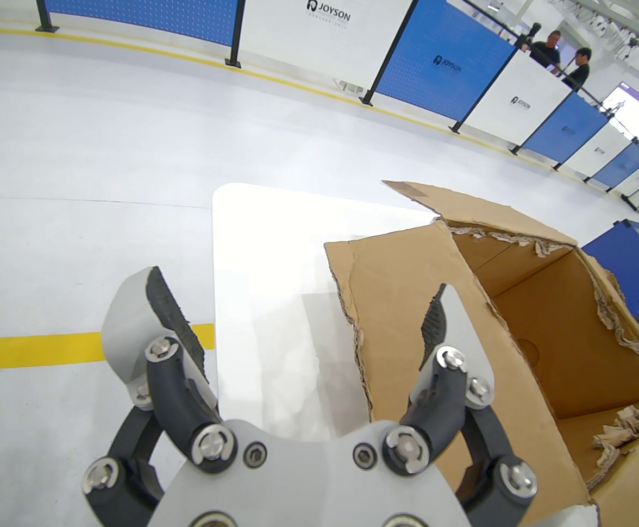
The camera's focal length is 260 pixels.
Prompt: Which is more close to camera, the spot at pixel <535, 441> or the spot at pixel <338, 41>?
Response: spot at pixel <535, 441>

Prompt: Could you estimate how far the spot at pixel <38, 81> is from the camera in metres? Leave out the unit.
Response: 1.29

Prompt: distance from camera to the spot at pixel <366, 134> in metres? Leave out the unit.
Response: 2.40

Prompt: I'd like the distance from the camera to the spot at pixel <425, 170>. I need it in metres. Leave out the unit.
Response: 2.42

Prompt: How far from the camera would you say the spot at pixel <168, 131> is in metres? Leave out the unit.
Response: 1.43

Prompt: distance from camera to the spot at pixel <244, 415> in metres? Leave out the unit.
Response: 0.23

